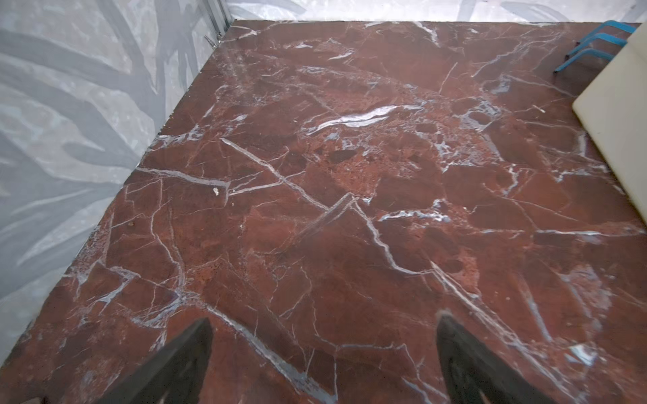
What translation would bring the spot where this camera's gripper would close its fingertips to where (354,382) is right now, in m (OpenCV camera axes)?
(0.019, 0.052, 0.041)

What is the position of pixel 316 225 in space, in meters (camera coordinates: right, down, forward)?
(-0.005, 0.019, 0.186)

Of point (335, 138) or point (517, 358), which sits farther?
point (335, 138)

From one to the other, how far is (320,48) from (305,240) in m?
0.25

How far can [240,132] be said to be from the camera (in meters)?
0.24

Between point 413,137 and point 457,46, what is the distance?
0.16 meters

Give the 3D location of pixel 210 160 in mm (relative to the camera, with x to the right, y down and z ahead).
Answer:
(-113, -39, 228)

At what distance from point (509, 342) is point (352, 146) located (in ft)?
0.58

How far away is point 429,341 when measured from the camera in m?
0.14

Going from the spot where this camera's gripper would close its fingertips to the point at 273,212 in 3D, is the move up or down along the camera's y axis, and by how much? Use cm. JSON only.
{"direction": "up", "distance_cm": 4.1}

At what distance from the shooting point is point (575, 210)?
0.17m

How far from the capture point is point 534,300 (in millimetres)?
148

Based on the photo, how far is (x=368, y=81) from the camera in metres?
0.27

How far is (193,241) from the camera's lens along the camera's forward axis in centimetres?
18.8

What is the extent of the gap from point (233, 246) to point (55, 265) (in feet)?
0.66

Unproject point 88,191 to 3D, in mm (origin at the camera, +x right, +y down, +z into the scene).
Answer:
(-256, -10, 248)

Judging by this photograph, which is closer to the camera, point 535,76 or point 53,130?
point 53,130

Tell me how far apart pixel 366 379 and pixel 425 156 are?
172 mm

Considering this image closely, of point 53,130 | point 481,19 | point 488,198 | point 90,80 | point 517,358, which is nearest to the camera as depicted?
point 517,358

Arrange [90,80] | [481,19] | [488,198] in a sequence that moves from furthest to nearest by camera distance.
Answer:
1. [481,19]
2. [90,80]
3. [488,198]

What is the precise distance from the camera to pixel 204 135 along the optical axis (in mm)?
245

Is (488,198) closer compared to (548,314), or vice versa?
(548,314)

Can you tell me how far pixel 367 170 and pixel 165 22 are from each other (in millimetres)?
342

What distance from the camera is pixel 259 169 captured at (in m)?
0.22

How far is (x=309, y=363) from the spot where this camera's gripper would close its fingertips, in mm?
66

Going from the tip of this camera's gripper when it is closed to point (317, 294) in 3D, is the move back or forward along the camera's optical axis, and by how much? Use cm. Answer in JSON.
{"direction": "forward", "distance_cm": 6.5}

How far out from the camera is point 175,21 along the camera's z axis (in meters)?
0.32
